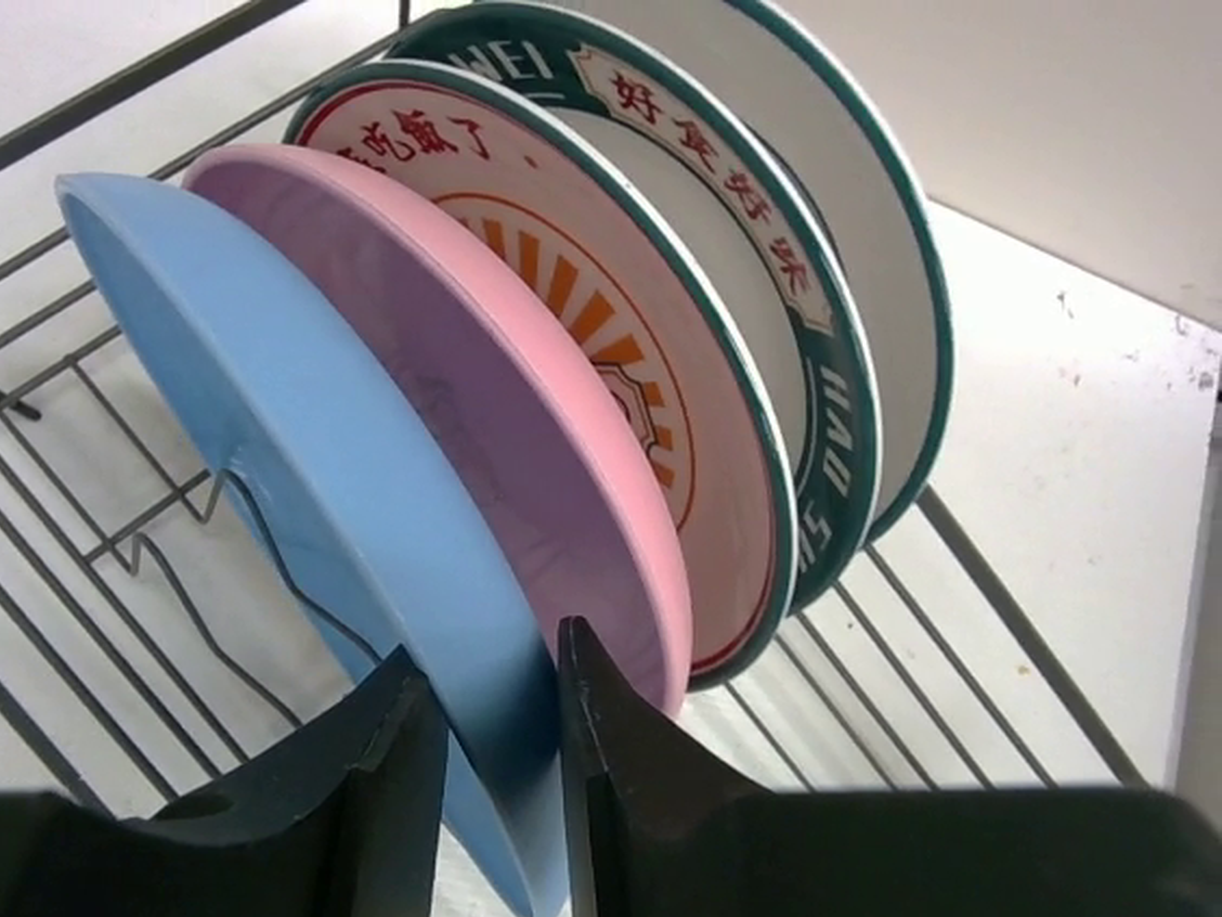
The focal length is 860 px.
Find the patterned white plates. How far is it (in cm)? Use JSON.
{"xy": [700, 369], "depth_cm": 19.0}
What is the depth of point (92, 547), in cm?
31.8
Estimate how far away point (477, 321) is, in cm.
15.3
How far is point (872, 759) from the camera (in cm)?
38.9
